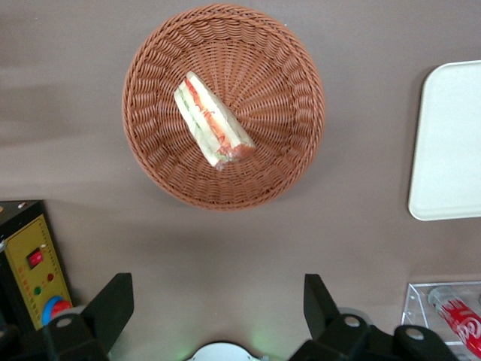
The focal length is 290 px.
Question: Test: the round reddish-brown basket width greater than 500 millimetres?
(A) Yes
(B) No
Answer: B

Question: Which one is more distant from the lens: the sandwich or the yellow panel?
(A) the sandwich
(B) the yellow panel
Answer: B

